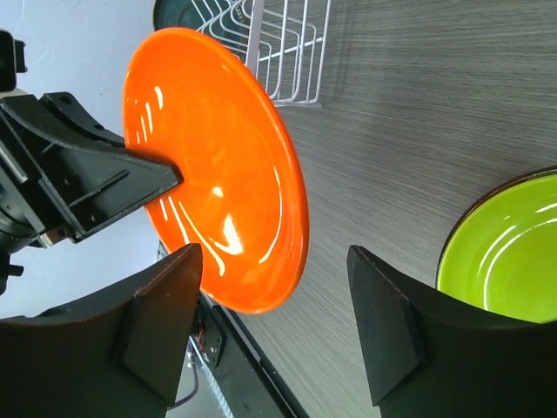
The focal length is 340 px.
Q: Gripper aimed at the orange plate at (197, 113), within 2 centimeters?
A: no
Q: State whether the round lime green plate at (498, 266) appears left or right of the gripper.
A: right
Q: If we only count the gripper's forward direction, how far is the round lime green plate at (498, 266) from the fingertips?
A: 2.8 centimeters
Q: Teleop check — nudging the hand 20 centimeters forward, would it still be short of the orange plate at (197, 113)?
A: no
